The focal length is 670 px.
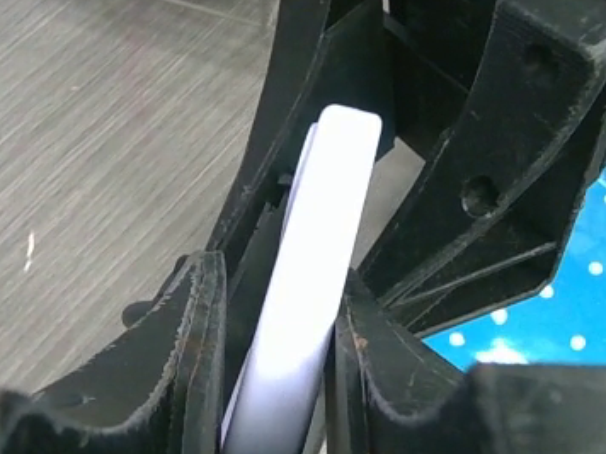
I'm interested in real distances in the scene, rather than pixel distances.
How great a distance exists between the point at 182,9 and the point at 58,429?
448 mm

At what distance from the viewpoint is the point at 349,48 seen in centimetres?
16.5

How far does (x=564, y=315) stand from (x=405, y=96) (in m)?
0.246

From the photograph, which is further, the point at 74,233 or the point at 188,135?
the point at 188,135

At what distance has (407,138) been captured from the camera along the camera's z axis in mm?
202

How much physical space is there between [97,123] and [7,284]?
0.371 feet

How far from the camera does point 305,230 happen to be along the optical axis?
115 millimetres

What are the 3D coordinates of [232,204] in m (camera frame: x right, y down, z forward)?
(-0.020, -0.006, 0.185)

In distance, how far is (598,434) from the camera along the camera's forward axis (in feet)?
0.112

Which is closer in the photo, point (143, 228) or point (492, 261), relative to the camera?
point (492, 261)

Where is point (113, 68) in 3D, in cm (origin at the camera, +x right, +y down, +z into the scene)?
(-12.5, -10.4, 43.1)

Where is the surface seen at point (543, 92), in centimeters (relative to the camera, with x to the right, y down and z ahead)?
(4.4, -2.4, 12.0)

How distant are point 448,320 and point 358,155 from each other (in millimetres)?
80

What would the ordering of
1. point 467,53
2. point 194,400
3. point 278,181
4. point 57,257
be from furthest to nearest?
point 57,257
point 278,181
point 467,53
point 194,400

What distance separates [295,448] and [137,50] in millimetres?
385

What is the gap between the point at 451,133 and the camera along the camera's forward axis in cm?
14.1

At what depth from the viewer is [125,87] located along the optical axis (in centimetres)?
42.7

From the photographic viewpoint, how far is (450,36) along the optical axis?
0.516ft

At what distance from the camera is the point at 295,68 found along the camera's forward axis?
169mm

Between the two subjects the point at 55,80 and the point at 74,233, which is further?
the point at 55,80

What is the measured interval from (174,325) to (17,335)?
0.299 meters

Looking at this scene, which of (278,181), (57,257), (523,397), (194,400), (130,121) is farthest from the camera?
(130,121)

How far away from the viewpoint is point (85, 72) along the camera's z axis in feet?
1.407
